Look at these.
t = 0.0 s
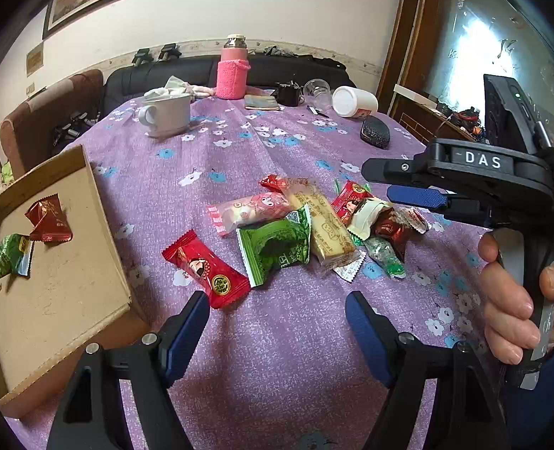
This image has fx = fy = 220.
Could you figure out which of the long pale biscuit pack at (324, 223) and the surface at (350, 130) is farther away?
The surface at (350, 130)

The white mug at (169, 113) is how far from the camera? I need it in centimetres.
About 27.4 centimetres

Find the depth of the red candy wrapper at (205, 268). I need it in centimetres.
About 14.1 centimetres

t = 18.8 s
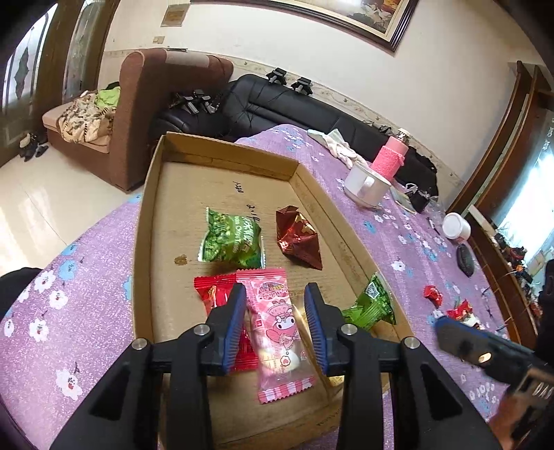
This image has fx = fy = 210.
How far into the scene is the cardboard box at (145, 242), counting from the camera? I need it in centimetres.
About 13.5 centimetres

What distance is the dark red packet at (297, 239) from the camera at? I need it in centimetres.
About 19.4 centimetres

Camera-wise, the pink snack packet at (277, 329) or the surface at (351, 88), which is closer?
The pink snack packet at (277, 329)

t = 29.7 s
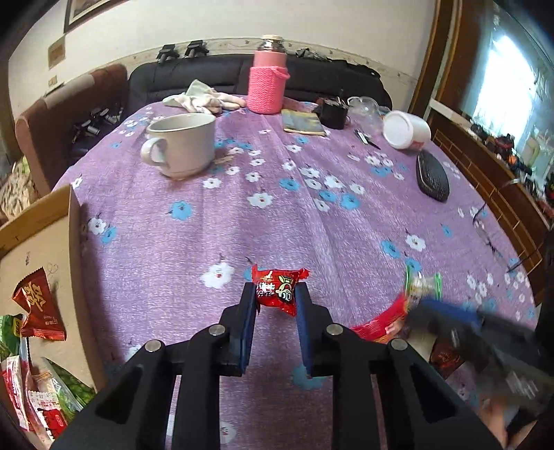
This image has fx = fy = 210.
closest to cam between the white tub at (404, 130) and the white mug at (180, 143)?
The white mug

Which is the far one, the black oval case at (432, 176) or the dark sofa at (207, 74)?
The dark sofa

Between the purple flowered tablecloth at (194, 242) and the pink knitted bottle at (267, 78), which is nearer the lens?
The purple flowered tablecloth

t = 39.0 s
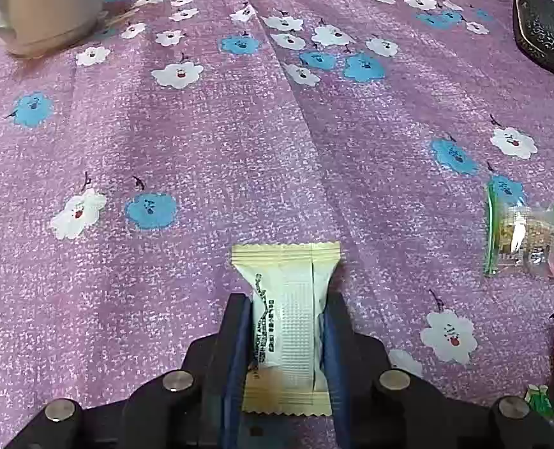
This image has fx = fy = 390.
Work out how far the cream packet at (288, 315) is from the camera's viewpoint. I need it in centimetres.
About 11.1 centimetres

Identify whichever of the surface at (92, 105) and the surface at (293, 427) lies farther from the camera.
The surface at (92, 105)

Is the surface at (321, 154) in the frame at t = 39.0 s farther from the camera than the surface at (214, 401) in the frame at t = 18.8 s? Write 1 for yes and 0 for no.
1

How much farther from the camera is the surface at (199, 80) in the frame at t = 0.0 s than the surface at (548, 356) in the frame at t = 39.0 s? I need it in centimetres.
100.6 centimetres

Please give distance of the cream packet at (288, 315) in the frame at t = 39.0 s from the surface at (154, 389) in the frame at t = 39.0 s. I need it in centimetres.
About 4.6 centimetres

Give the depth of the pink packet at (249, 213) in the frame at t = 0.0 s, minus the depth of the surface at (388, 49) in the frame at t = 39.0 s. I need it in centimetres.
-4.4 centimetres

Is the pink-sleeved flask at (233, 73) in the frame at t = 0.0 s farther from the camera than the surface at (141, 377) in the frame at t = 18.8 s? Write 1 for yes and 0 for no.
1

